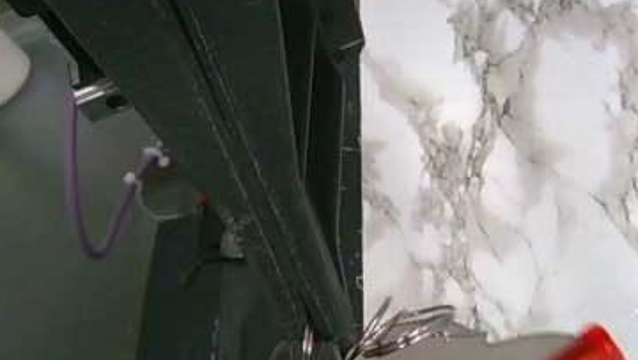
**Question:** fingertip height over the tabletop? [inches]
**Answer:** 8.8

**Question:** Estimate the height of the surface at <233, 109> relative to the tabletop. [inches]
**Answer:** 10.4

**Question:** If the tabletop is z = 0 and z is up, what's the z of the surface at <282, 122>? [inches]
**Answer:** 10.2

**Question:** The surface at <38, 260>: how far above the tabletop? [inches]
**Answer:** 0.0

